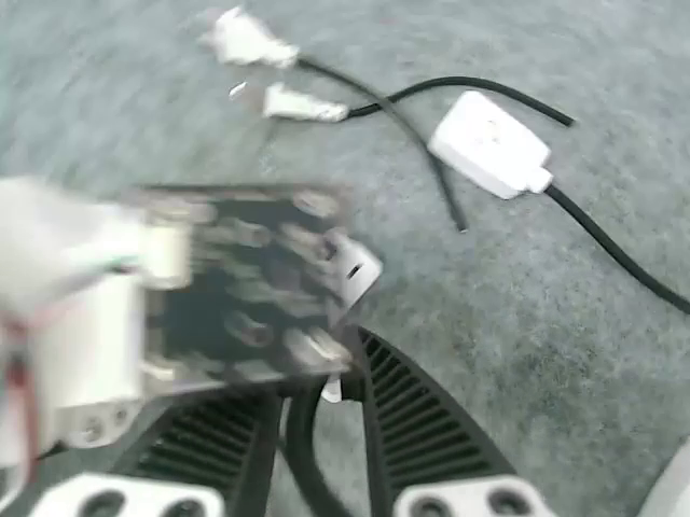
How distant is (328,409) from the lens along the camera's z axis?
214mm

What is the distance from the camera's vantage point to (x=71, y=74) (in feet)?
0.835

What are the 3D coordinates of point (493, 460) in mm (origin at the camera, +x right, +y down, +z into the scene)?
(23, 34, 83)

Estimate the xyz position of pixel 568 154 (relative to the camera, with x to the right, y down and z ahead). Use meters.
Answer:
(0.108, -0.053, 0.247)

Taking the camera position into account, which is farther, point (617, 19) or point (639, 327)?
point (617, 19)

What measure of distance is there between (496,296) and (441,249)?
1.32 inches

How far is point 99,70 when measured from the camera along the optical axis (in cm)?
25.6

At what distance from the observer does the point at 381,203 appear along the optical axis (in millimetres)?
238

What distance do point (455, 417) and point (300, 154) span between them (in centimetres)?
17.9

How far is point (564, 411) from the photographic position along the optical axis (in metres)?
0.214

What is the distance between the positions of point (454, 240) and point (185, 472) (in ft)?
0.579

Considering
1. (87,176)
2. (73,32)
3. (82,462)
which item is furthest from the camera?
(73,32)

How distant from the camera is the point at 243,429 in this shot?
9.0cm

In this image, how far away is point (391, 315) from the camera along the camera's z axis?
8.81 inches

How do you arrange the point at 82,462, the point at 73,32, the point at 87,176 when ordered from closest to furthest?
the point at 82,462 < the point at 87,176 < the point at 73,32

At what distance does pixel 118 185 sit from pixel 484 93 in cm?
19.1

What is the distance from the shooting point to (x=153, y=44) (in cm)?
26.1

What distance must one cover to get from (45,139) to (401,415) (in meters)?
0.241

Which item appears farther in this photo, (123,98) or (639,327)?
(123,98)

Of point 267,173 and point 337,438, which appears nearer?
point 337,438

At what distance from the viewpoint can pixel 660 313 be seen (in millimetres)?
226

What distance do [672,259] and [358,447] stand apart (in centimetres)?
17.3

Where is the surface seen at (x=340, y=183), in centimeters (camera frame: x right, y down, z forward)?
(-0.8, -3.7, 24.0)
